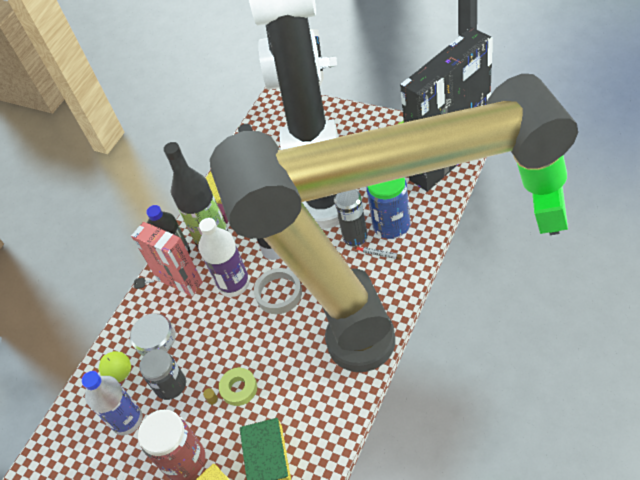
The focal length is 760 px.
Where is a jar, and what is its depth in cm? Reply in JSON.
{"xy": [389, 208], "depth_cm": 148.7}
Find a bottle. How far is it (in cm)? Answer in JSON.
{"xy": [191, 194], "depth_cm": 146.5}
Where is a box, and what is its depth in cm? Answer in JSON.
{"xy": [167, 258], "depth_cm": 146.7}
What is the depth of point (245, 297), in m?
1.55
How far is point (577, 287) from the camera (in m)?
2.27
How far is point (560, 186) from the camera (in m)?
1.24
